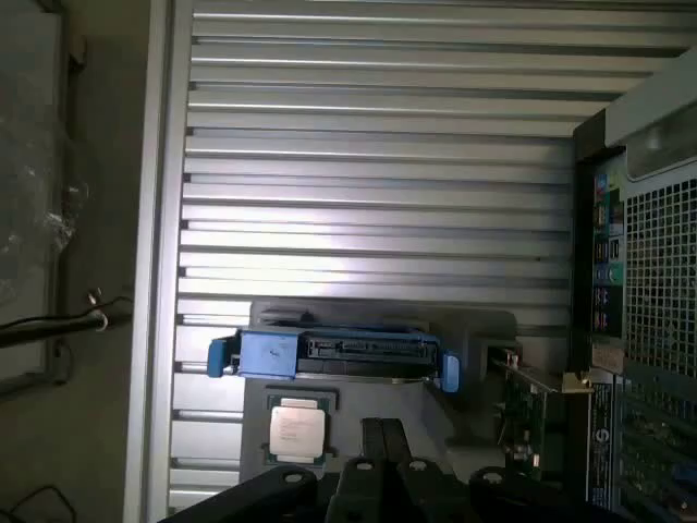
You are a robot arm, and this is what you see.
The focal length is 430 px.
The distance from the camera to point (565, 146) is 35.3 cm.
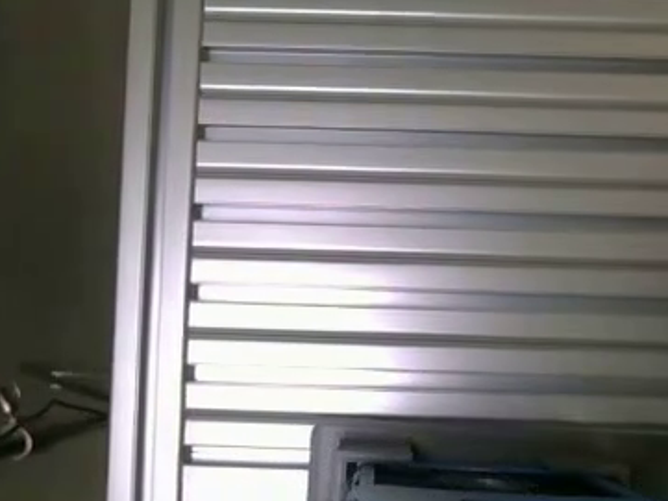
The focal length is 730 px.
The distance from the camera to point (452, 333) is 34.8 cm.
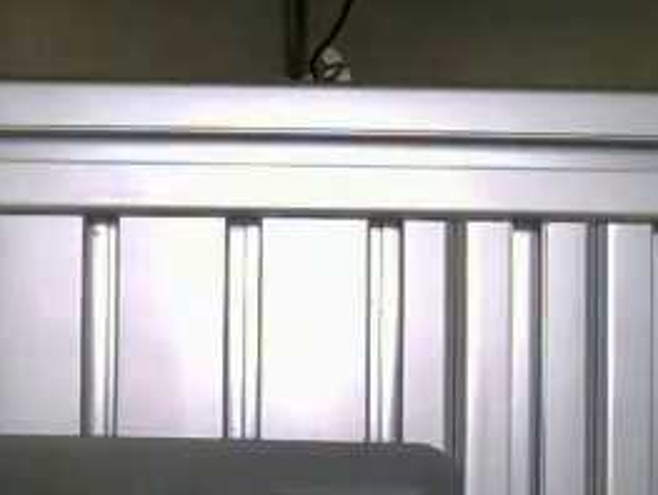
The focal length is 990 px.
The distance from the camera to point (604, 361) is 27.3 cm.
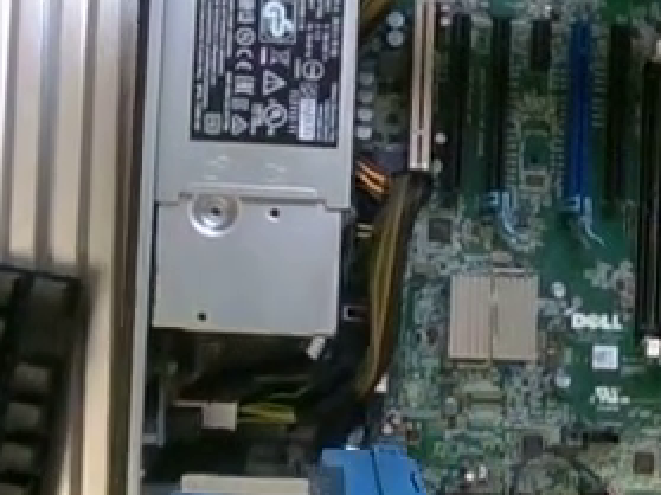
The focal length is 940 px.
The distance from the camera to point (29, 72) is 48.8 cm.
